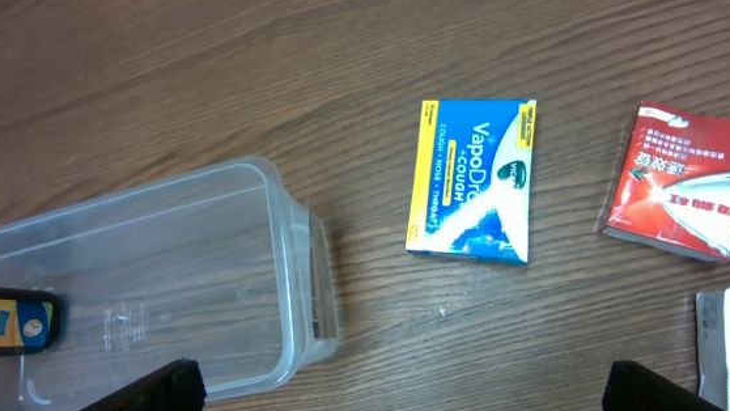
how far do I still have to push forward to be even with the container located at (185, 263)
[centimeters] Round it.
Along the tool axis, the container located at (185, 263) sits beyond the tool tip by 24 cm.
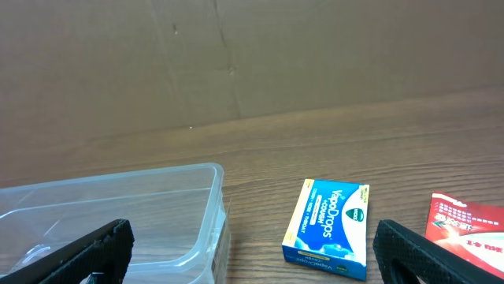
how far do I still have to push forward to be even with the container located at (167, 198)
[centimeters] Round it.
Along the tool axis, the container located at (167, 198) sits beyond the tool tip by 19 cm.
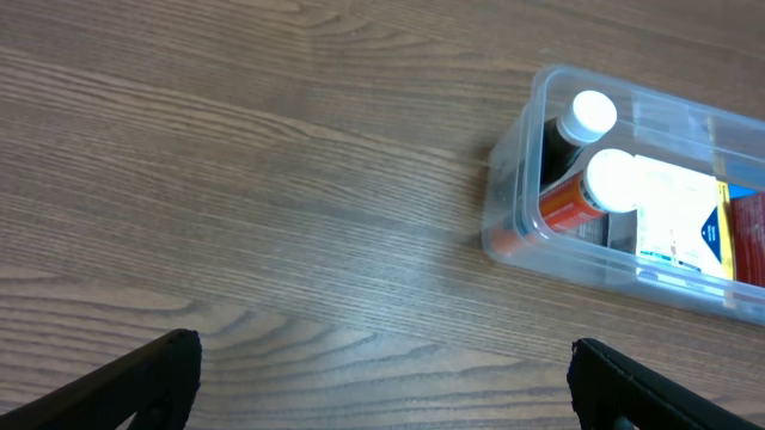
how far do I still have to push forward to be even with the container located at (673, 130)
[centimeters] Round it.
Along the tool axis, the container located at (673, 130) sits beyond the tool tip by 23 cm.
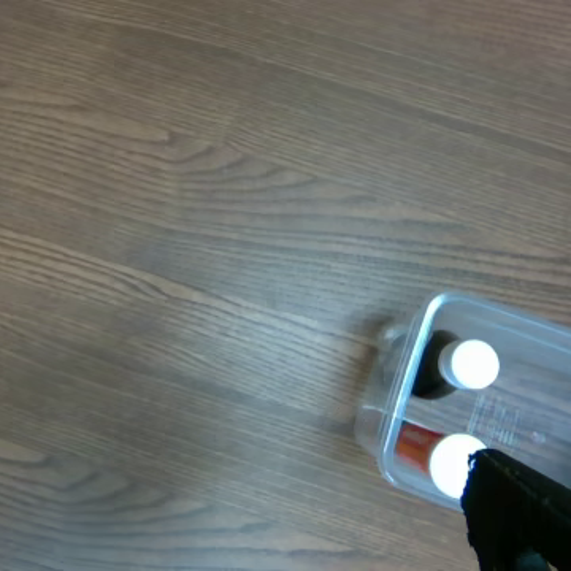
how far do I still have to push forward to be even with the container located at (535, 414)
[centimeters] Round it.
Along the tool axis, the container located at (535, 414) sits beyond the tool tip by 27 cm.
